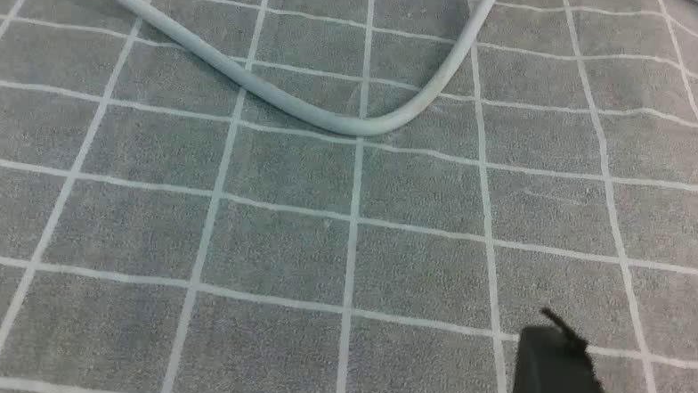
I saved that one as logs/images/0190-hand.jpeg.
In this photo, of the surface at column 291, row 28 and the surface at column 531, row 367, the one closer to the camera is the surface at column 531, row 367.
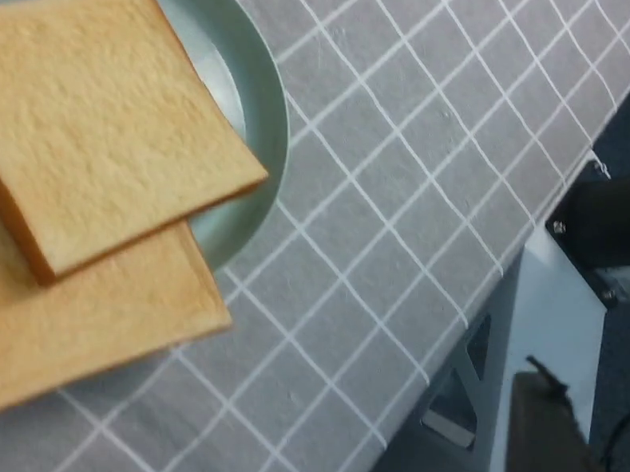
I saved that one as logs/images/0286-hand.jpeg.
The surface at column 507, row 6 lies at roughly 51.6 centimeters from the camera.
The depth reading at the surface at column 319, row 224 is 41.3 centimeters.
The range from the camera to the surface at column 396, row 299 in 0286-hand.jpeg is 43.6 centimeters.
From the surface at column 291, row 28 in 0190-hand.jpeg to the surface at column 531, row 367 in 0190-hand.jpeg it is 25.9 centimeters.
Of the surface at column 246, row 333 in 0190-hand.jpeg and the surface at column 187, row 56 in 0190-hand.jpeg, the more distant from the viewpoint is the surface at column 187, row 56 in 0190-hand.jpeg.
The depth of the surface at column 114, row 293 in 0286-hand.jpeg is 30.6 centimeters.
